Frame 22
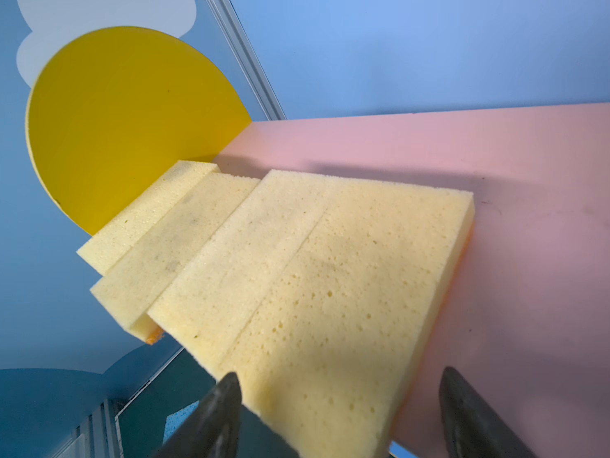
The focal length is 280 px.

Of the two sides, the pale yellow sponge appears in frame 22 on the left.
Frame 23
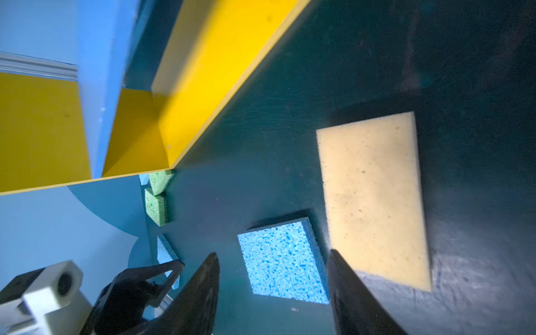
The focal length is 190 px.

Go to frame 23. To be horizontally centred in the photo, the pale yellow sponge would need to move left.
